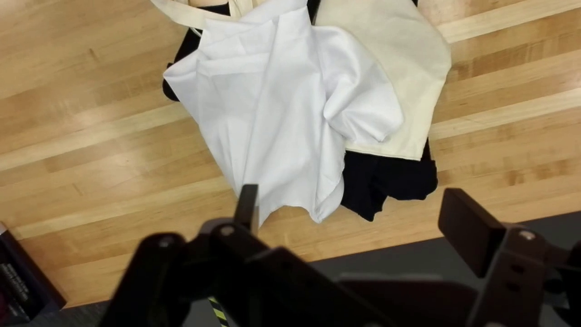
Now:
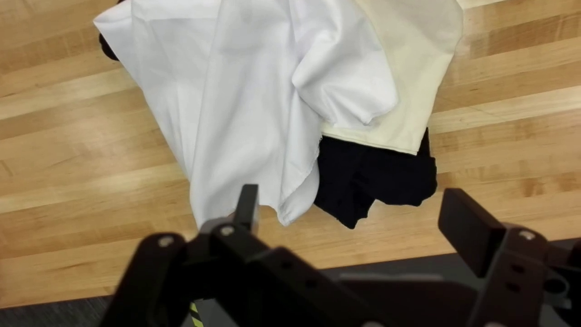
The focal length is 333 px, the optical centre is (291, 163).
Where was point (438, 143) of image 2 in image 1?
[436, 147]
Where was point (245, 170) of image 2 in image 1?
[284, 181]
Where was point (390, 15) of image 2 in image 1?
[394, 55]
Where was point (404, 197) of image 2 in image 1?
[412, 194]
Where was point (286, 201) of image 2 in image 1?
[321, 204]
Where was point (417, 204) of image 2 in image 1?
[423, 198]
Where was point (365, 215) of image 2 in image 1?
[380, 209]
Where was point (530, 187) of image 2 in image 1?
[513, 177]
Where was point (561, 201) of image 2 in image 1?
[538, 188]
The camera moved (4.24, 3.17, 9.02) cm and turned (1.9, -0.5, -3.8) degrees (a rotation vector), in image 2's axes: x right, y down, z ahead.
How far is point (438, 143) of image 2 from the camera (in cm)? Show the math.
Same point in image 1: (436, 147)
Lens distortion: small
Corrected for the turn = (436, 147) rotated by (-1.9, 0.5, 3.8) degrees = (440, 168)
Parallax in y = 168 - 143 = 25 px
Pixels from centre = 168 - 163 = 5 px
Depth = (focal length · move down - pixels from centre · move ahead) / parallax = (333 · 3.17 - 5 · 9.02) / 25 = (1055.61 - 45.1) / 25 = 1010.51 / 25 = 40.4 cm
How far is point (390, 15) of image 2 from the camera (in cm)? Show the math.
Same point in image 1: (394, 55)
Lens distortion: small
Corrected for the turn = (394, 55) rotated by (-1.9, 0.5, 3.8) degrees = (403, 74)
Parallax in y = 74 - 15 = 59 px
Pixels from centre = 74 - 163 = -89 px
Depth = (focal length · move down - pixels from centre · move ahead) / parallax = (333 · 3.17 - (-89) · 9.02) / 59 = (1055.61 - (-802.78)) / 59 = 1858.39 / 59 = 31.5 cm
